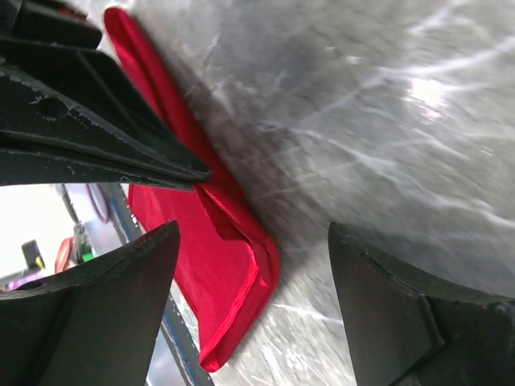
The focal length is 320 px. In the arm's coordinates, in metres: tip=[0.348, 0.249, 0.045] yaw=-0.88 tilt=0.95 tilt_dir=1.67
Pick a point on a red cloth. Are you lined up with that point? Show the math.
Red cloth: at (228, 264)
Spot straight below the gripper: (298, 211)
Gap right in the picture ≈ -0.069 m
Gap up in the picture ≈ -0.073 m
Picture right, in the arm's axes = (cos(yaw), sin(yaw)) = (cos(-0.88), sin(-0.88)) = (0.637, -0.771)
Picture up, in the arm's axes = (-sin(yaw), cos(yaw)) = (0.771, 0.637)
Move = gap right * picture right + gap up * picture up = -0.069 * (0.637, -0.771) + (-0.073) * (0.771, 0.637) = (-0.100, 0.007) m
New position = tip + move = (0.348, 0.249) + (-0.100, 0.007) = (0.248, 0.256) m
Length of the move = sqrt((-0.100)^2 + 0.007^2) = 0.100 m
Lined up (within 0.02 m)? 0.100 >= 0.02, so no
